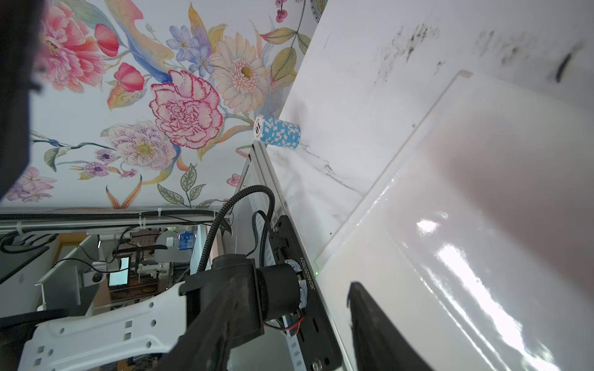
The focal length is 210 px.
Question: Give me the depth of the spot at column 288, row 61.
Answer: approx. 40.1 centimetres

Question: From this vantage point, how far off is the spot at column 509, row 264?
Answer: approx. 12.4 centimetres

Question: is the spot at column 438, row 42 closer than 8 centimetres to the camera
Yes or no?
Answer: no

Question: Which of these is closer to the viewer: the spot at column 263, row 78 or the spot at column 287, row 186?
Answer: the spot at column 287, row 186

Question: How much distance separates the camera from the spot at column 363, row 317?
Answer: approx. 8.2 centimetres

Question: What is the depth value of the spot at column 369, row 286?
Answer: approx. 20.3 centimetres

